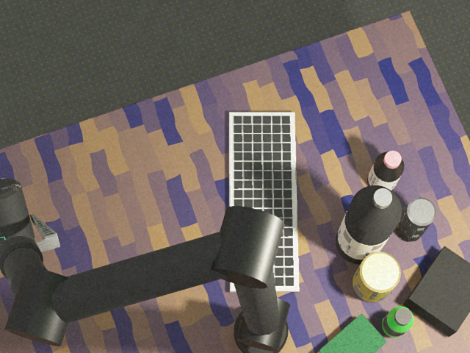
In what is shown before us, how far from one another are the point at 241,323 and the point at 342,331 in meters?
0.210

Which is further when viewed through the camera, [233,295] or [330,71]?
[330,71]

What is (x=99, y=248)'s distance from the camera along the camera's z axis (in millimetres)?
1936

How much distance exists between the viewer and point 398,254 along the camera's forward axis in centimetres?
194.1

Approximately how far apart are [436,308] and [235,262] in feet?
2.390

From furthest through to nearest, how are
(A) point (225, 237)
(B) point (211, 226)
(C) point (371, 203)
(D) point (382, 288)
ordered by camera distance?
(B) point (211, 226) > (D) point (382, 288) > (C) point (371, 203) > (A) point (225, 237)

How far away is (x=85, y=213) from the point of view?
6.419ft

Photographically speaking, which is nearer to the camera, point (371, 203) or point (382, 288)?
point (371, 203)

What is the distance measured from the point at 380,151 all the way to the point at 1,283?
774mm

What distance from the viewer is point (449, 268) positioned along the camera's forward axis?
1.869 metres

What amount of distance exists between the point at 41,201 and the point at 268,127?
464 millimetres

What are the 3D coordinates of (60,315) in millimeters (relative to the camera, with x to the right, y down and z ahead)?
(-222, 176, 1290)

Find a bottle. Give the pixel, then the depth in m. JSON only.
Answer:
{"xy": [397, 321], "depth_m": 1.800}

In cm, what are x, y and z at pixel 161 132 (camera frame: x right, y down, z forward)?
(-14.4, -8.8, 200.7)

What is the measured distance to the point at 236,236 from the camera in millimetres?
1244

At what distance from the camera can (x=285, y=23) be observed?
295.4 centimetres

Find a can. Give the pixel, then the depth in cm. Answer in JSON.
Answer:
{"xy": [376, 276], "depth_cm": 181.6}

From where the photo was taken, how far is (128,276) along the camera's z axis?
1.272 meters

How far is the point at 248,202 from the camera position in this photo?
6.396ft
